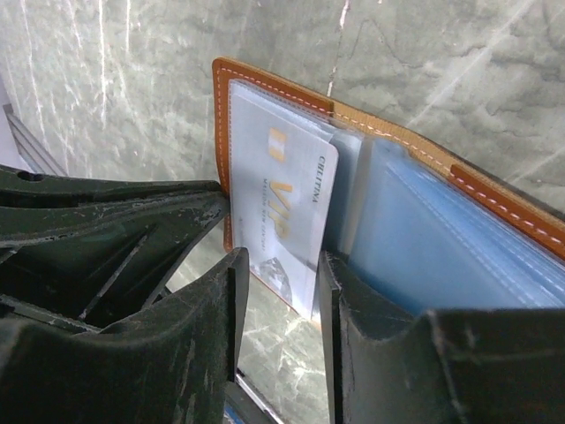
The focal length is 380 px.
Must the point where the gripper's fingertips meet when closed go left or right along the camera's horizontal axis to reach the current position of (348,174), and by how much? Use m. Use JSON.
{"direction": "right", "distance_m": 0.020}

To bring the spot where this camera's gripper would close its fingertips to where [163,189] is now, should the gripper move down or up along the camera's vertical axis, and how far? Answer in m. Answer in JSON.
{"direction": "up", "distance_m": 0.028}

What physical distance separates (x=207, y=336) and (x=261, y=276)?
90 mm

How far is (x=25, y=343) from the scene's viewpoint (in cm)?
3.7

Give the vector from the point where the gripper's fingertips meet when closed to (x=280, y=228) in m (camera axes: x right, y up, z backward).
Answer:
(-0.001, 0.011, -0.005)

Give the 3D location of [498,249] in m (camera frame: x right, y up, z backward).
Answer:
(0.053, -0.009, -0.091)

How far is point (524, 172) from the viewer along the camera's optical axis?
0.292 feet

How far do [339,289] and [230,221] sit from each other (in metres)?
0.10

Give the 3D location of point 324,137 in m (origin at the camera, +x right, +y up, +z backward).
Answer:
(0.013, 0.023, -0.118)

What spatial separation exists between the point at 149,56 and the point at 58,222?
10.1cm

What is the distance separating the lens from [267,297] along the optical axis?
0.20 meters

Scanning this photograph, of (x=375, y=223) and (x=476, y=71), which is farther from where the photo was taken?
(x=375, y=223)

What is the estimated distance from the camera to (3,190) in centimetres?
14.3

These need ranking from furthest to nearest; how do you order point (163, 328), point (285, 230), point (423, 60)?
point (285, 230) → point (423, 60) → point (163, 328)

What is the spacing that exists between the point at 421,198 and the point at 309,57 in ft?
0.19

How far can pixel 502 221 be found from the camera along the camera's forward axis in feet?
0.30

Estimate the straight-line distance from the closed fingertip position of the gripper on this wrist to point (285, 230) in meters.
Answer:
0.01

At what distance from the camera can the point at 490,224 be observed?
0.09 meters

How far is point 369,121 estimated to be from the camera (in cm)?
11.4

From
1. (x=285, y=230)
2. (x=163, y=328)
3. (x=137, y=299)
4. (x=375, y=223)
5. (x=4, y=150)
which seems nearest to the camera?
(x=163, y=328)

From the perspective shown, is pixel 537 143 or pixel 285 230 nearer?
pixel 537 143

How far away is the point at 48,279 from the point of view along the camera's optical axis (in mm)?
154

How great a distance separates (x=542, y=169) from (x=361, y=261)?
0.06 meters

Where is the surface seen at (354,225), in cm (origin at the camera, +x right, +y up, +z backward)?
(2.4, -0.5, -12.7)

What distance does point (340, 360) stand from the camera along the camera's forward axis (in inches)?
3.76

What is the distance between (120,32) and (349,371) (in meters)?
0.21

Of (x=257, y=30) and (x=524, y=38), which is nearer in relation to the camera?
(x=524, y=38)
